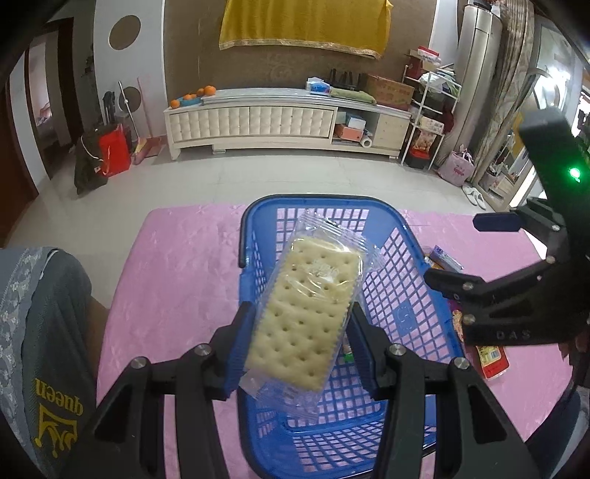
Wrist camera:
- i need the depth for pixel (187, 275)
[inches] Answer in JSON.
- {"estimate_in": 11.5}
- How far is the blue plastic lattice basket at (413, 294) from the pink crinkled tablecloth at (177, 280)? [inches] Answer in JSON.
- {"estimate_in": 11.7}
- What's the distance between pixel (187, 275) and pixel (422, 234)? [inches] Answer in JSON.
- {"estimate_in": 16.6}
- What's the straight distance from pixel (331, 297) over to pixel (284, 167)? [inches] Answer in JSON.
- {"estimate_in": 50.6}
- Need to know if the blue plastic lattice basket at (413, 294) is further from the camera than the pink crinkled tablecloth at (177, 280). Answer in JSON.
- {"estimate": false}
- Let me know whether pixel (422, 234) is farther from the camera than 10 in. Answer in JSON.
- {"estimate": true}
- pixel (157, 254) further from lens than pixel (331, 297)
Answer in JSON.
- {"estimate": true}
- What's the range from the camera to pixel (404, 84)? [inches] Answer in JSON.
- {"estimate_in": 44.5}
